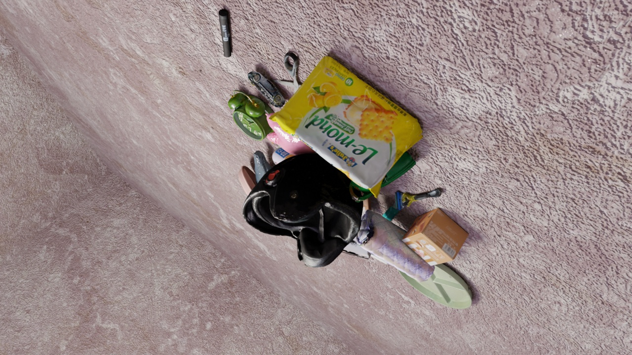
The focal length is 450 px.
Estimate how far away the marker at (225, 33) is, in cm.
97.8
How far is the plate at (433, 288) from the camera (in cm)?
125.2
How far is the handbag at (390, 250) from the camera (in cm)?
108.7
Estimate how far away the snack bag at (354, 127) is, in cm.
82.6
